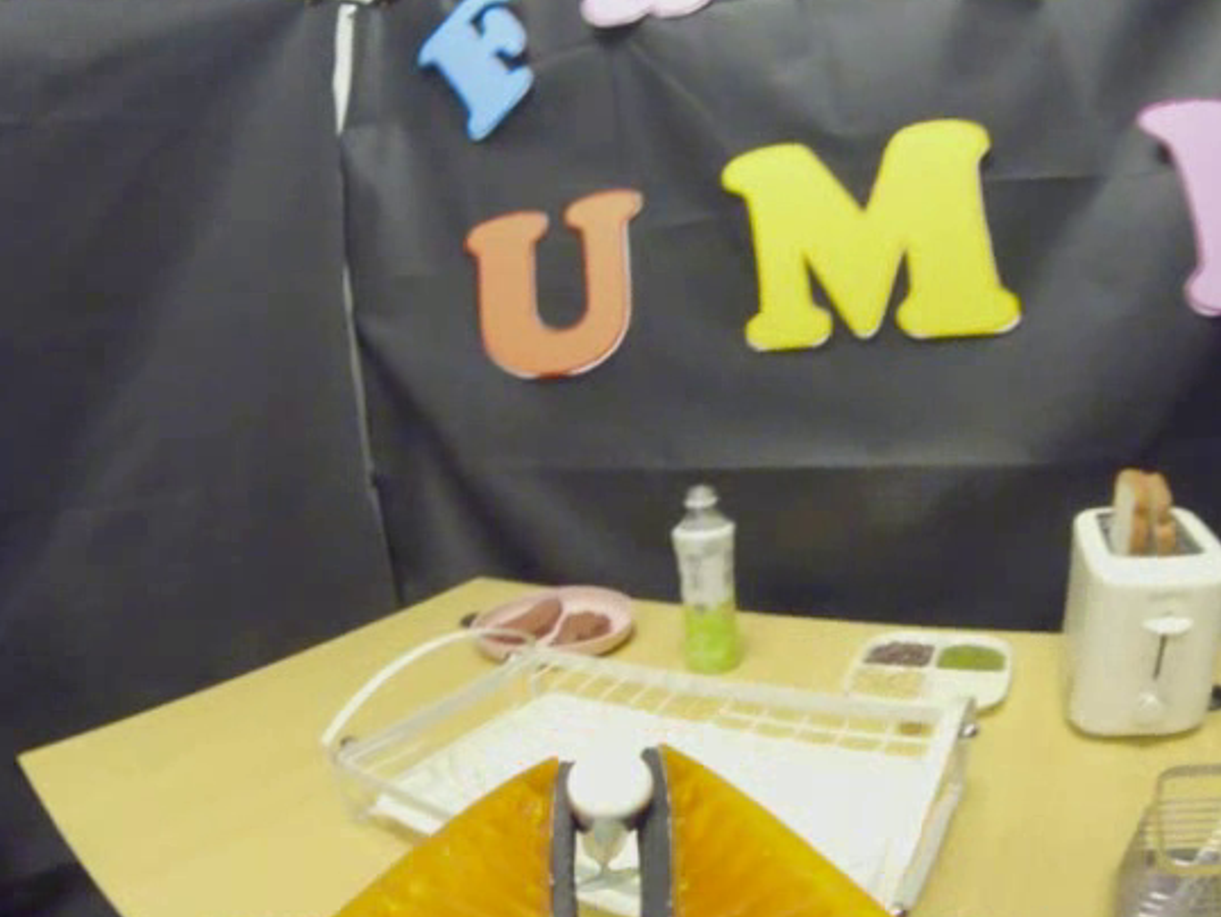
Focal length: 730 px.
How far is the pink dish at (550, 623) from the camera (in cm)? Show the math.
Actual size: about 20.3 cm
Opposite edges: (464, 625), (634, 618)
Size in the image = sqrt((634 - 464)^2 + (625 - 618)^2) = 170 px
Depth = focal length * actual size / size in the image = 730 * 20.3 / 170 = 87.2 cm
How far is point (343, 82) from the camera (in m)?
1.183
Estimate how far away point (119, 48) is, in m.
0.770
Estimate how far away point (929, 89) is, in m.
0.754
